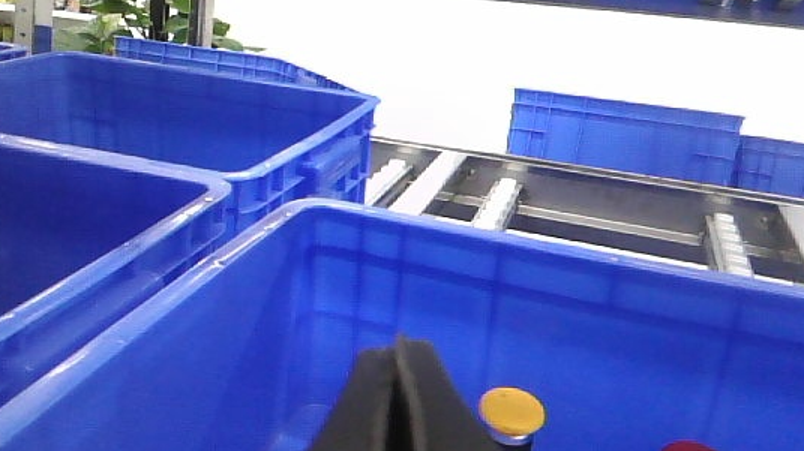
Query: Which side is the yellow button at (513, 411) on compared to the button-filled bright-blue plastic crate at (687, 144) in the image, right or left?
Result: left
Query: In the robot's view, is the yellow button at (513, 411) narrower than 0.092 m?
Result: yes
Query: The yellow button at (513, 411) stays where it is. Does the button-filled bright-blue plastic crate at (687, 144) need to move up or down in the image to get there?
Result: down
